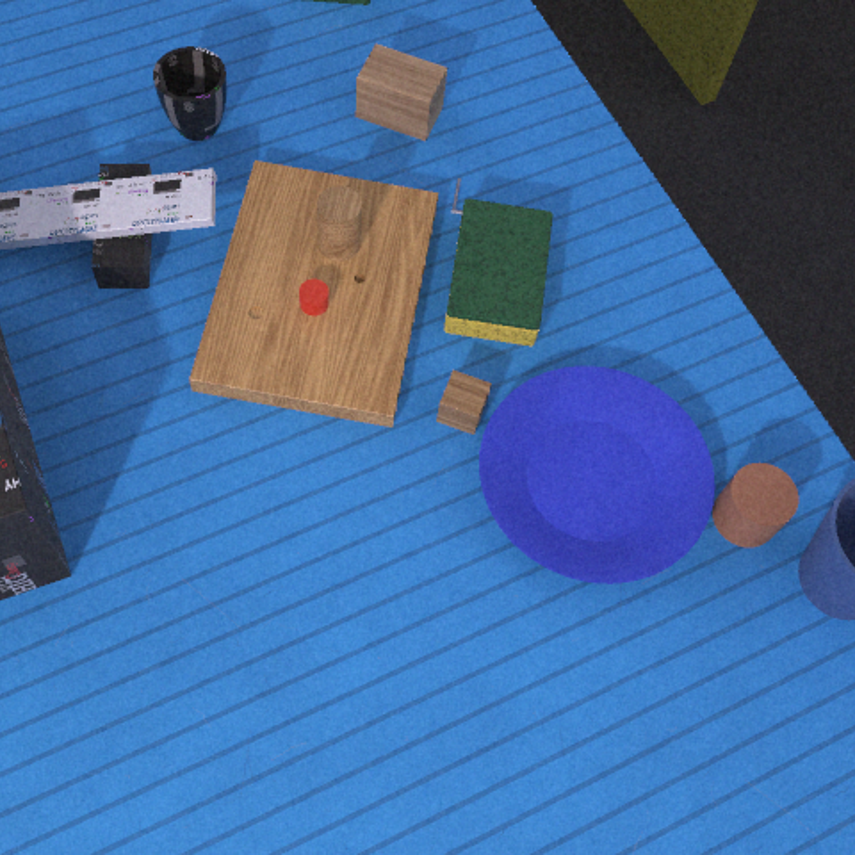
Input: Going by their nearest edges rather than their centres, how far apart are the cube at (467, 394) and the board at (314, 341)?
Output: About 3 cm
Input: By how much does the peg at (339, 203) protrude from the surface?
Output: About 5 cm
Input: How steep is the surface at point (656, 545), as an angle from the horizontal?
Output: About 27 degrees
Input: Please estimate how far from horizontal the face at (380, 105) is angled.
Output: About 90 degrees
